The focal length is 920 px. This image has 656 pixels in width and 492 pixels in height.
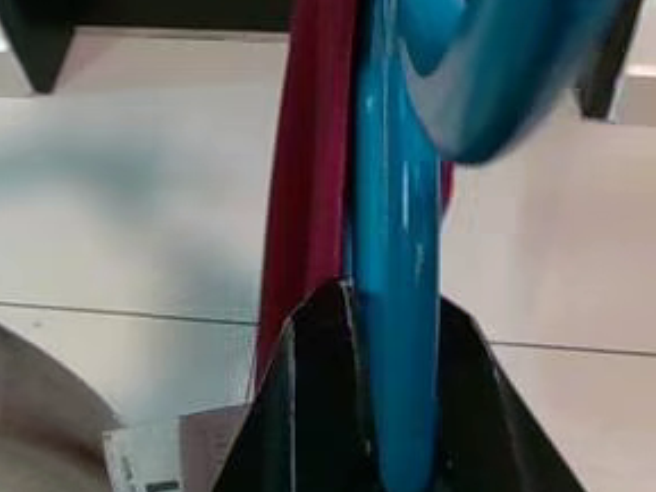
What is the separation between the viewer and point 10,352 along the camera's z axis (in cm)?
48.0

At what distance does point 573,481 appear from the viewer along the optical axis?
77mm

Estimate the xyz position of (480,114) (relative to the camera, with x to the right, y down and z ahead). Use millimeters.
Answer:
(10, -9, 63)

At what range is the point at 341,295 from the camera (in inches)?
3.38

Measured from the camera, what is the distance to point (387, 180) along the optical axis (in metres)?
0.075

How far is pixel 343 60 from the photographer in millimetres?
112

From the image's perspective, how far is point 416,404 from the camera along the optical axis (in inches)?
2.89

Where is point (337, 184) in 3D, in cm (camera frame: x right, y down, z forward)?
(0.1, -0.7, 10.6)

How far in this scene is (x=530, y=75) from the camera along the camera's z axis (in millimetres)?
61

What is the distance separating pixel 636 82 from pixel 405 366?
114.9 cm

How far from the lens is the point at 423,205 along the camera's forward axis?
2.89 inches

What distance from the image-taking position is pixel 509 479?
0.073 meters

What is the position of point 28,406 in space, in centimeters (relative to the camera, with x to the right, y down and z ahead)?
(-15.7, 8.3, 48.3)
